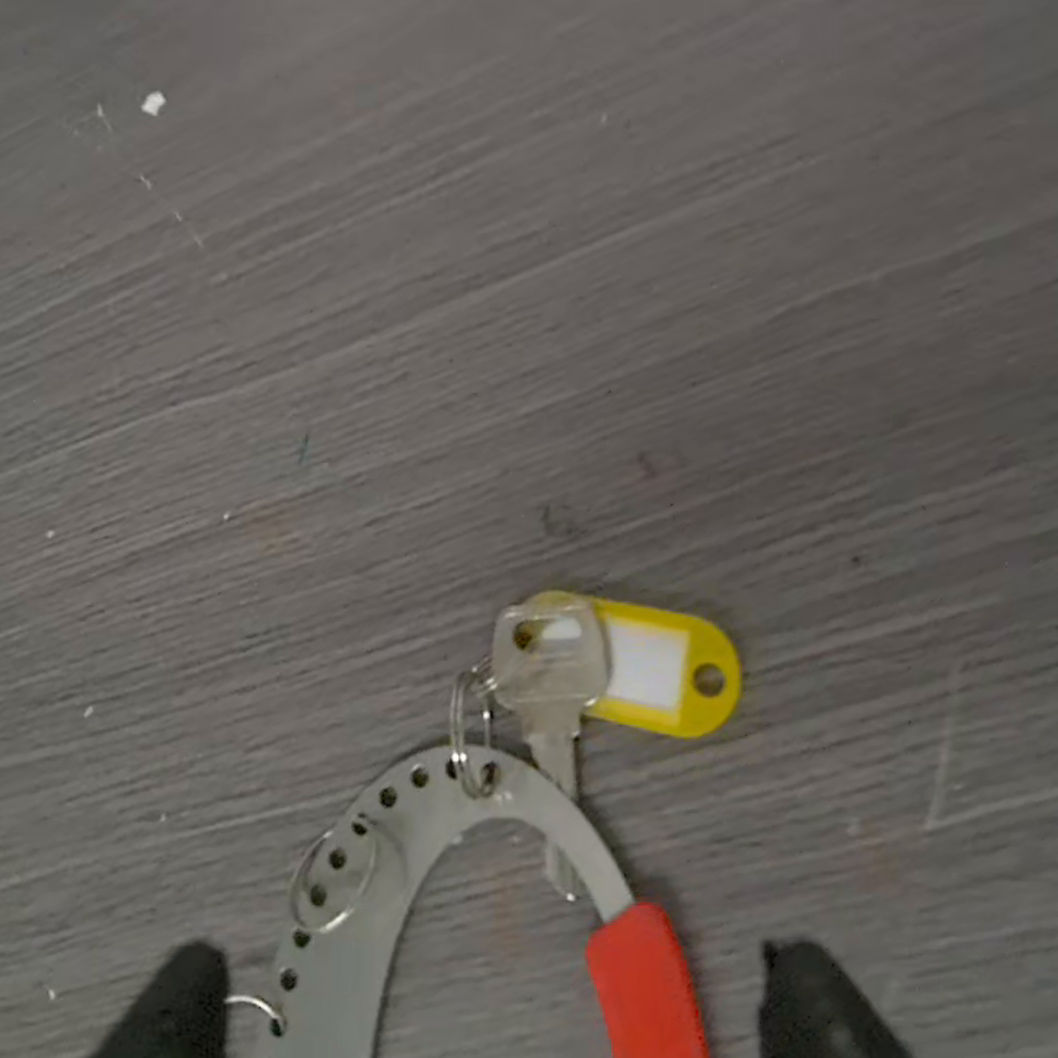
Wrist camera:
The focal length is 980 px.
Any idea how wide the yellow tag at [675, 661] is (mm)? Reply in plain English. Width-wise, the yellow tag at [675, 661] comes in at 26mm.
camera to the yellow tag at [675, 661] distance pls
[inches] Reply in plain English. From where the picture was taken, the yellow tag at [675, 661] is about 7.7in away.
